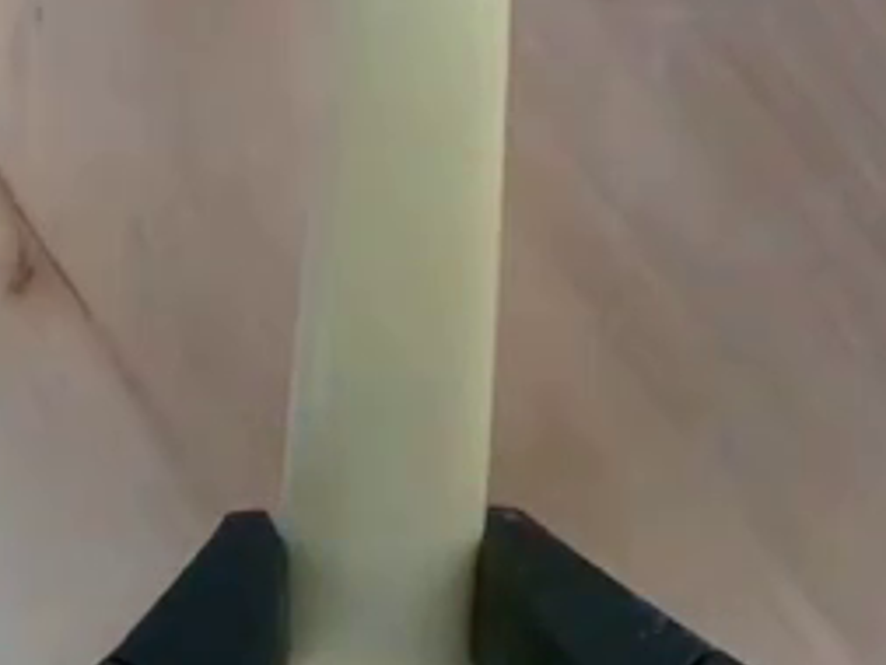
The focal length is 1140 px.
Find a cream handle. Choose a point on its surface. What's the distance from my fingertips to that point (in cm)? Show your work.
Where the fingertips would meet: pixel (398, 573), depth: about 10.9 cm
Cream handle: pixel (383, 505), depth: about 10.1 cm
Ahead = object depth - fingertip depth = 10.1 - 10.9 = -0.8 cm
Right of the fingertips: about -0.2 cm
Down from the fingertips: about -0.7 cm
Total distance = sqrt(ahead^2 + right^2 + down^2) = sqrt((-0.8)^2 + (-0.2)^2 + (-0.7)^2) = 1.1 cm
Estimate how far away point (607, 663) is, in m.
0.075
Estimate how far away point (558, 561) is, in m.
0.093
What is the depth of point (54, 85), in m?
0.126
